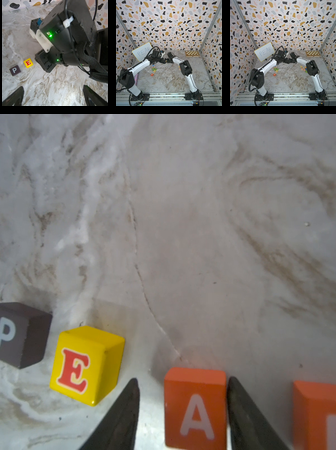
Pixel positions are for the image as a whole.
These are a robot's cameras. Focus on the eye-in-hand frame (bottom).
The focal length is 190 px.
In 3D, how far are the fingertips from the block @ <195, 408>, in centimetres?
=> 1.1 cm in a straight line.
